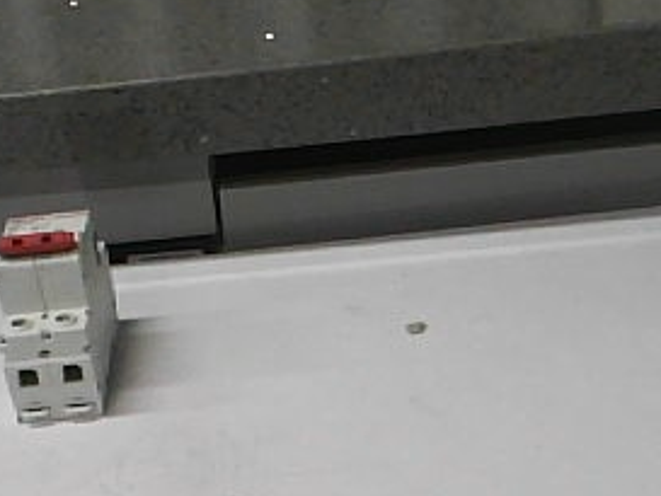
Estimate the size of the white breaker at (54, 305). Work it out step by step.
True size ≈ 8.1 cm
Endpoints: (46, 216), (66, 419)
Size in the image = √((66 − 46)² + (419 − 216)²) = 204 px
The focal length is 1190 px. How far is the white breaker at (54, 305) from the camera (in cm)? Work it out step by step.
Depth = focal length × true size / size in the image = 1190 × 8.1 / 204 = 47.2 cm
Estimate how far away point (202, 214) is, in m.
0.59
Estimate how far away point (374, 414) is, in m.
0.45
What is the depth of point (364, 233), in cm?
59.4
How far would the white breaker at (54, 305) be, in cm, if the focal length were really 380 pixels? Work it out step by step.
Depth = focal length × true size / size in the image = 380 × 8.1 / 204 = 15.1 cm
